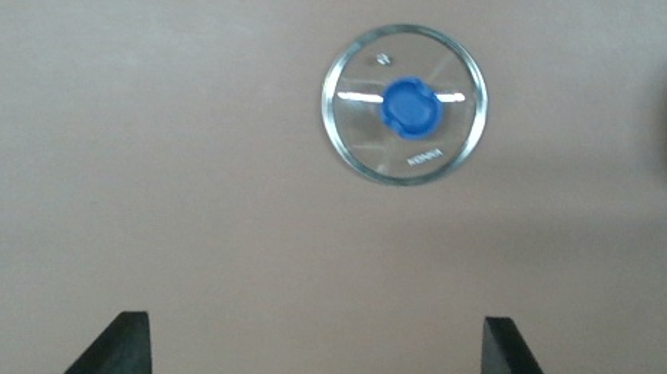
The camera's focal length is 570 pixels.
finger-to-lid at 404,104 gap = 16 inches
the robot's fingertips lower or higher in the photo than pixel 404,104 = lower
